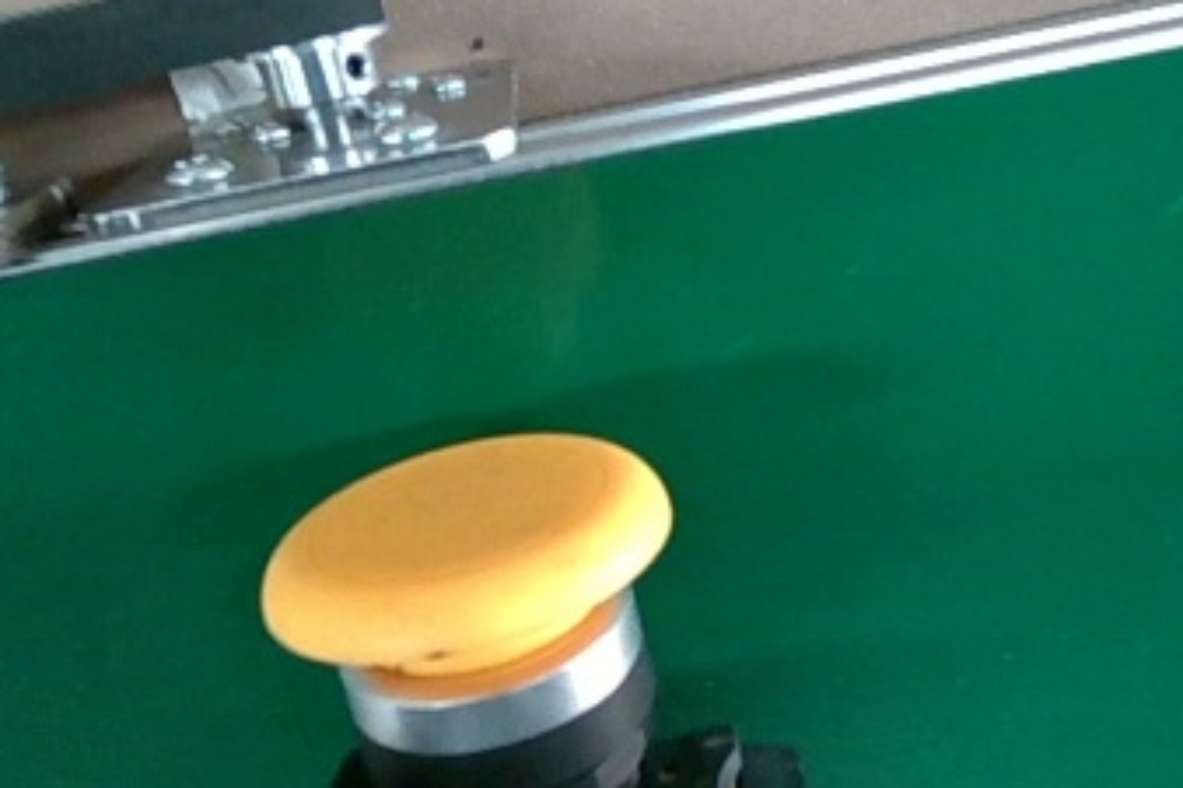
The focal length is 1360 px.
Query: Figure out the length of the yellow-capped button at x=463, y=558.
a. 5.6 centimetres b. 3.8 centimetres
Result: b
